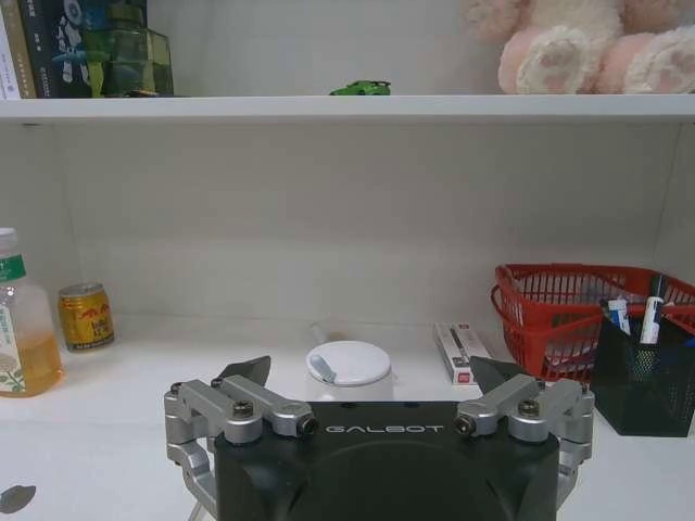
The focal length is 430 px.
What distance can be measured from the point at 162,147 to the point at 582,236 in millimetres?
681

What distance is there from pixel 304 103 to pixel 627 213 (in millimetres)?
530

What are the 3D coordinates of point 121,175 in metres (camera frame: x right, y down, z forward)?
(-0.377, -0.151, 0.703)

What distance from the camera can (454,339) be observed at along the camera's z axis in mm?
631

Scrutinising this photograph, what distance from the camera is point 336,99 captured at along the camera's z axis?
1.363 feet

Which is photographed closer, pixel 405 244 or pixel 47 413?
pixel 47 413

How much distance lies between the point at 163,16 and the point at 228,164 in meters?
0.23

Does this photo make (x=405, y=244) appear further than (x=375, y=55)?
Yes

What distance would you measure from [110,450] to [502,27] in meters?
0.61

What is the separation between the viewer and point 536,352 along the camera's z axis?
546mm

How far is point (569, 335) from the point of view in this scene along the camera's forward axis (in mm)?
524

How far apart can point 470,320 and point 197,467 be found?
2.043 feet

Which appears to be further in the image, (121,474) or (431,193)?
(431,193)

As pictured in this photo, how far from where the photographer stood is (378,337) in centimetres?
68.8

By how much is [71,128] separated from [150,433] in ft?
1.73

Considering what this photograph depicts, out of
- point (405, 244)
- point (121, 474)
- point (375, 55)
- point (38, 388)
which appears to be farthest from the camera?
point (405, 244)

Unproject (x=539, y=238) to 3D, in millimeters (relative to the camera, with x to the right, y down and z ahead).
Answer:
(299, -45, 675)

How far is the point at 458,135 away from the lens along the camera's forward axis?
64.1 cm

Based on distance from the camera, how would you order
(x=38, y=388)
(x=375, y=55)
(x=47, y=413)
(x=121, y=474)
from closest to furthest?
(x=121, y=474) → (x=47, y=413) → (x=38, y=388) → (x=375, y=55)

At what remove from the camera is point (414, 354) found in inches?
24.96

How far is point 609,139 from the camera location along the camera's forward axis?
0.62m

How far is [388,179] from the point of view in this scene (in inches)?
26.31

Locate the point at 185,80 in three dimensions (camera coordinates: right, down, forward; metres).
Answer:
(-0.252, -0.285, 0.653)
